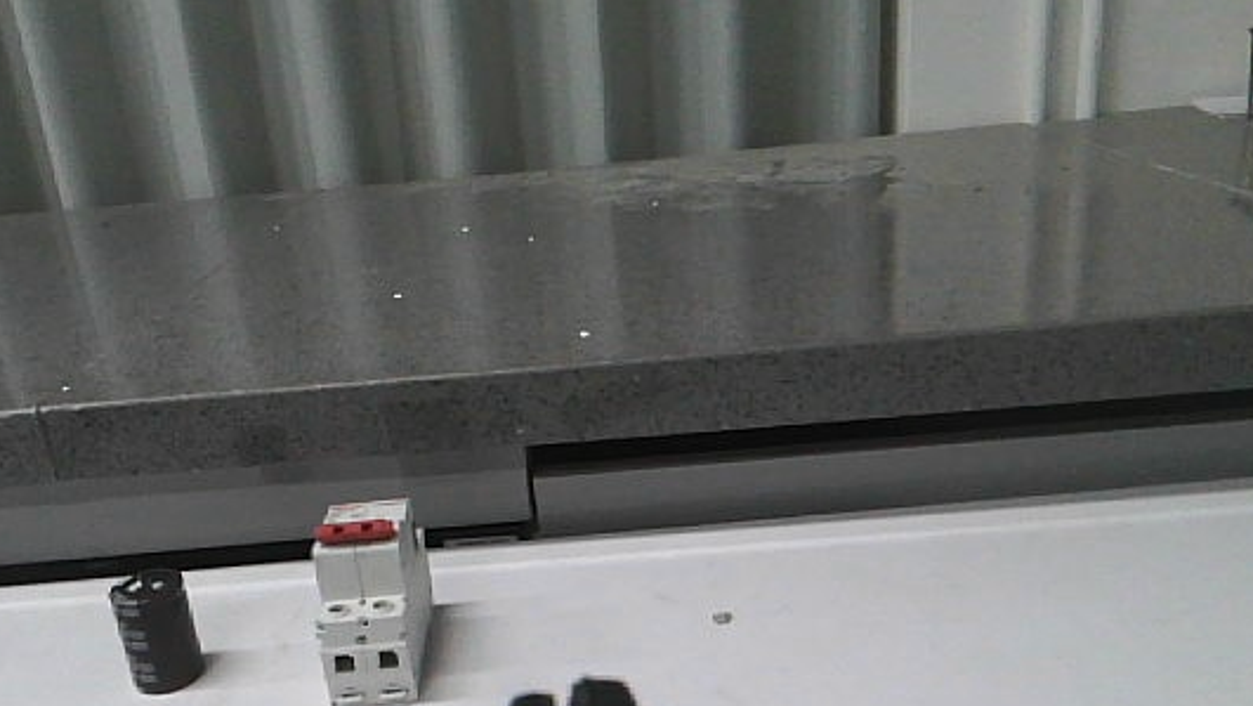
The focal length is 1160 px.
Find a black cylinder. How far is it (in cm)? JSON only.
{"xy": [149, 603], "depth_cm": 48.4}
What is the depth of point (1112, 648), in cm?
46.8
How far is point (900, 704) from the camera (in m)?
0.446
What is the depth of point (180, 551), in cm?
60.5
